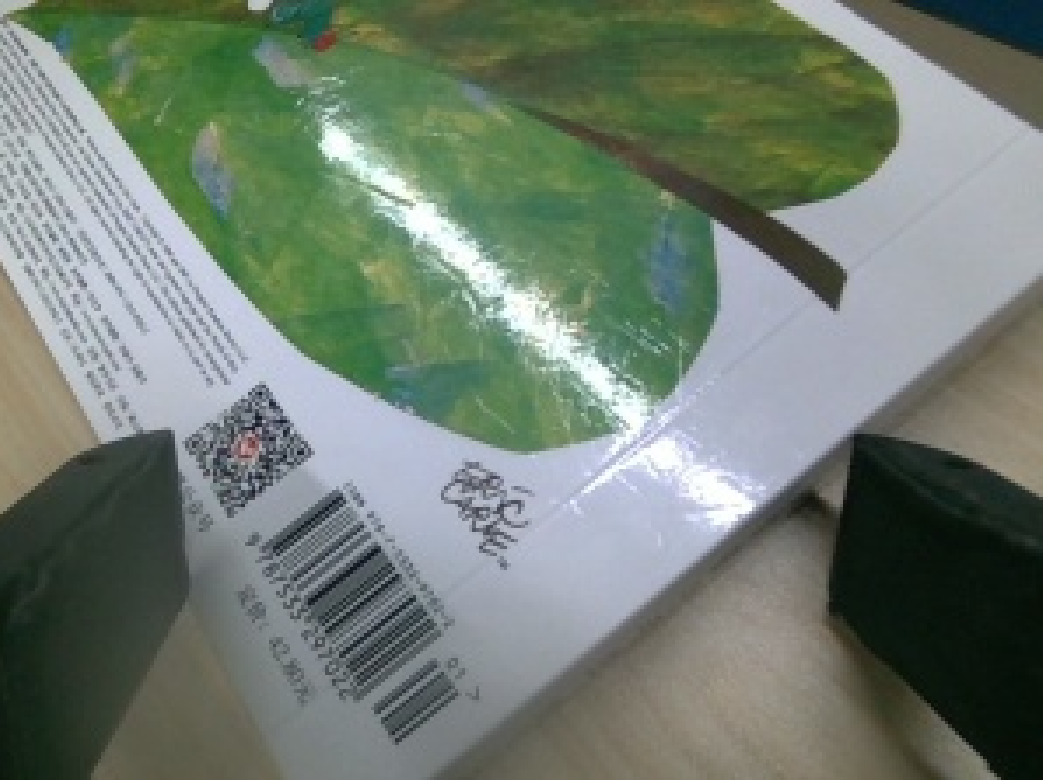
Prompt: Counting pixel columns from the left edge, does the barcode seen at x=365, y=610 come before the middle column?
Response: Yes.

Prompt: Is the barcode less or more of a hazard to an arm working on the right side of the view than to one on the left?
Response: Less.

